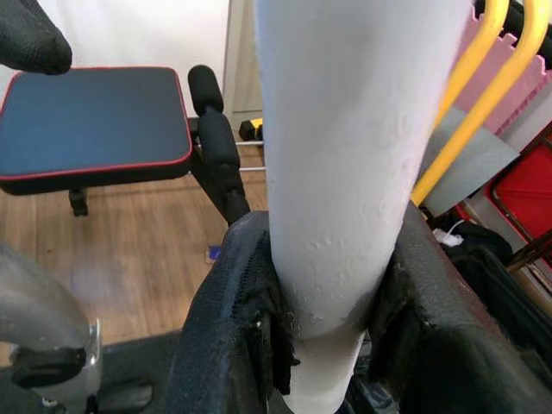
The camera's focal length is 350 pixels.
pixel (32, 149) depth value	52.9 cm
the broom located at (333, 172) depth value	5.5 cm
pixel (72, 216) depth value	100.3 cm
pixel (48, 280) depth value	41.8 cm
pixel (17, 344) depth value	42.0 cm
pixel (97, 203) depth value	105.2 cm
